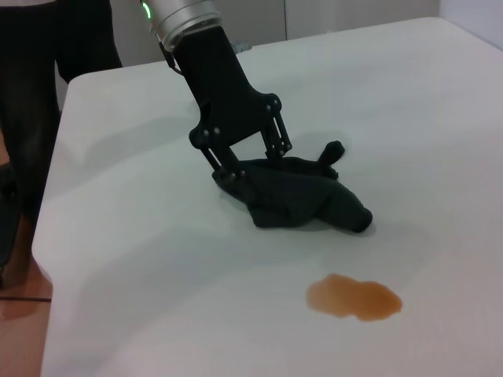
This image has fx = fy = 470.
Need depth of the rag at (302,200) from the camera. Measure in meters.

About 0.383 m from the camera.

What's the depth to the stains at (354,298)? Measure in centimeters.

It's about 33.8 cm away.

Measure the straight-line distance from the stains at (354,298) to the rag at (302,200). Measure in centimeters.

Approximately 8.8 cm.

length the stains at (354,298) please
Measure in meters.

Best guess, 0.065 m.

